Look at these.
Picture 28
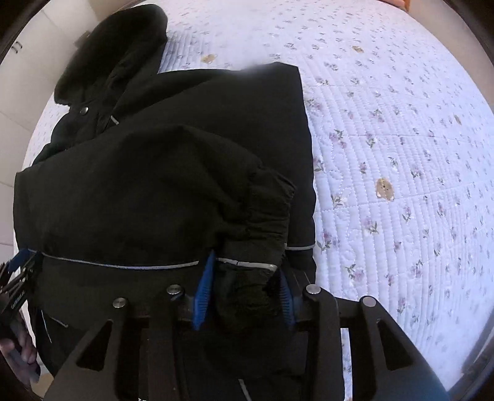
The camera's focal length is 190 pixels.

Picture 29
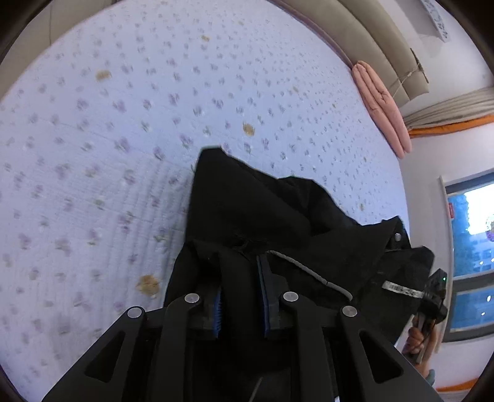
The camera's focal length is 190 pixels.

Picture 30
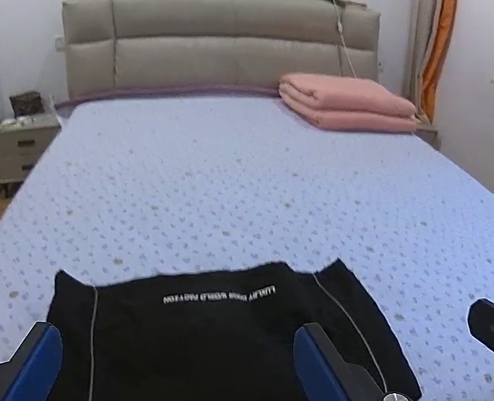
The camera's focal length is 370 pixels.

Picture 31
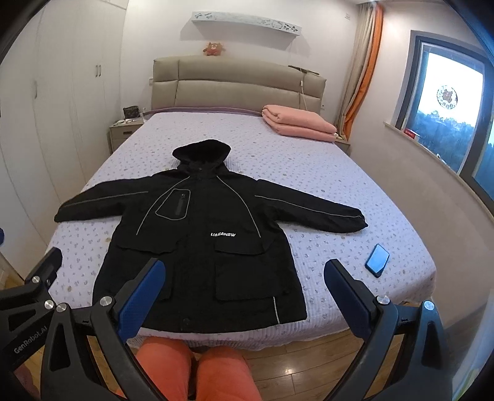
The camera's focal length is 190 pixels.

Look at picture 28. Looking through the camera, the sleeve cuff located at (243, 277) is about 9.3 cm away.
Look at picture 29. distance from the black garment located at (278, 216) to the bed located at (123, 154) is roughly 17.1 cm
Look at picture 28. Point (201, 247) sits 10.6 cm from the camera.
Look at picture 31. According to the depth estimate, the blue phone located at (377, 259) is 54.0 cm from the camera.
